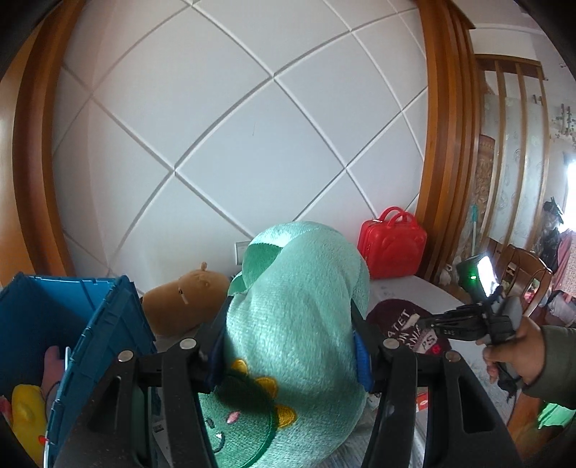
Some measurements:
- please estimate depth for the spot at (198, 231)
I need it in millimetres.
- roughly 692mm
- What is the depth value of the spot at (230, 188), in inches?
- roughly 26.8in
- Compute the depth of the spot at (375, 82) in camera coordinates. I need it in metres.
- roughly 0.685m
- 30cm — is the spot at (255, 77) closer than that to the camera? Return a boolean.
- false
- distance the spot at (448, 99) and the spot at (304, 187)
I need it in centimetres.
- roughly 92.5cm
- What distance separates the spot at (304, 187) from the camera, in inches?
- roughly 30.3in
